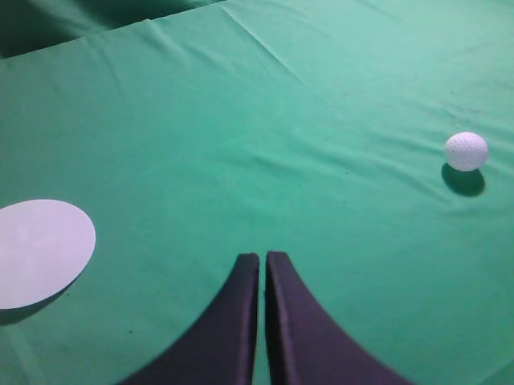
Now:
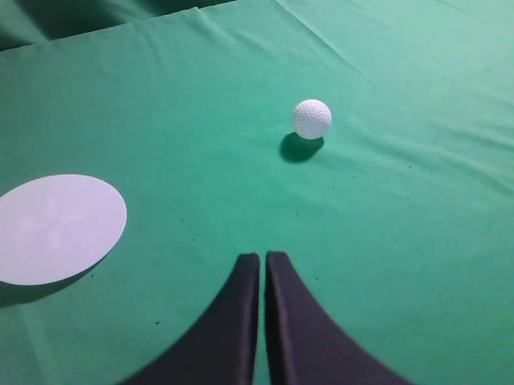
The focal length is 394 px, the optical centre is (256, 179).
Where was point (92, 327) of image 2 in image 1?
[73, 341]
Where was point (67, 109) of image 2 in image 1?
[28, 132]
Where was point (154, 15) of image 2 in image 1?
[108, 28]
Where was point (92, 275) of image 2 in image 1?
[68, 294]
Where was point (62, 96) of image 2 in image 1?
[21, 119]
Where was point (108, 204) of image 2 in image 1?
[77, 225]
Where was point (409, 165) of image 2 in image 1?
[347, 171]
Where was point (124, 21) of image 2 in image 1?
[77, 35]
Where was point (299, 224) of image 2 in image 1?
[253, 232]
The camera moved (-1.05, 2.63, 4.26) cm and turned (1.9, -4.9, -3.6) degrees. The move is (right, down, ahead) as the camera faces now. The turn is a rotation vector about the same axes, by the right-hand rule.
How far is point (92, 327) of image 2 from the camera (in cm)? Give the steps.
In image 1: (73, 341)
Lens distortion: small
Without the rotation = (73, 341) rotated by (-1.9, 4.9, 3.6) degrees = (100, 340)
Disparity in y = 340 - 327 = 13 px
Pixels from centre = 340 - 179 = 161 px
Depth = (focal length × move down - pixels from centre × move ahead) / disparity = (394 × 2.63 - 161 × 4.26) / 13 = (1036.22 - 685.86) / 13 = 350.36 / 13 = 27.0 cm
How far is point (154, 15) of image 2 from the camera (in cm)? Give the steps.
In image 1: (108, 28)
Lens distortion: small
Without the rotation = (108, 28) rotated by (-1.9, 4.9, 3.6) degrees = (156, 39)
Disparity in y = 39 - 15 = 24 px
Pixels from centre = 39 - 179 = -140 px
Depth = (focal length × move down - pixels from centre × move ahead) / disparity = (394 × 2.63 - (-140) × 4.26) / 24 = (1036.22 - (-596.4)) / 24 = 1632.62 / 24 = 68.0 cm
